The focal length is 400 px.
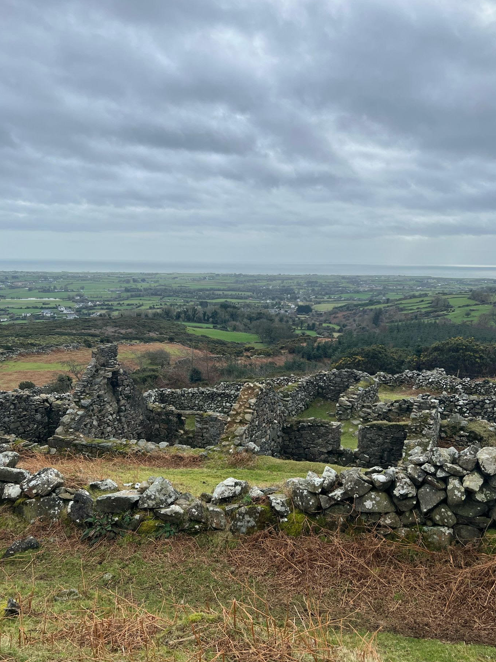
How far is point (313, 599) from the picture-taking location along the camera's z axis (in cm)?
464

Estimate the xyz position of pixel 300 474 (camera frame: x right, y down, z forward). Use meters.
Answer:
(1.29, 3.59, 9.73)

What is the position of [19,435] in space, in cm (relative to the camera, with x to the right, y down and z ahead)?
(-801, 370, 1345)

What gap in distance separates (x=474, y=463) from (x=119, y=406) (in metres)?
11.7

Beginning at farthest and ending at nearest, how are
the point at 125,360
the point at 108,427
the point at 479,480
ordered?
the point at 125,360 → the point at 108,427 → the point at 479,480

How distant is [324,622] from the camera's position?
424cm

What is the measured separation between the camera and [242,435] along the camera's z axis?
11222 millimetres

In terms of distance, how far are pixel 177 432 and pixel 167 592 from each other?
1028cm

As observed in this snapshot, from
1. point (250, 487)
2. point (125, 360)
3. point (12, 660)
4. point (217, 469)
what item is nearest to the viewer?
point (12, 660)

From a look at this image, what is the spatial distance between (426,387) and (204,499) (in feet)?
55.8

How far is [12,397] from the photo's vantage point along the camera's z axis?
43.8 ft

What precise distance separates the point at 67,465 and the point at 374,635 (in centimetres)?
715

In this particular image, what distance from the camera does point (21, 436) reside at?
44.4 ft

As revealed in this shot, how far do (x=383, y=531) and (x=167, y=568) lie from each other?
9.94 feet

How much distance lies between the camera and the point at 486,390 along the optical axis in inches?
750

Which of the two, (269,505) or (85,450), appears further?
(85,450)

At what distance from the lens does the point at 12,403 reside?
1333 cm

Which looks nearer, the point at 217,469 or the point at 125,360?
the point at 217,469

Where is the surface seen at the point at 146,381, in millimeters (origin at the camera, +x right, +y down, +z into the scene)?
(-9999, 5055, 38280)

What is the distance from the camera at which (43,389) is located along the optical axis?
33895 millimetres

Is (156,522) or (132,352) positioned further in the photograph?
(132,352)

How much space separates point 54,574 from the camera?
4912mm

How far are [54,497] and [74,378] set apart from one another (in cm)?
4195
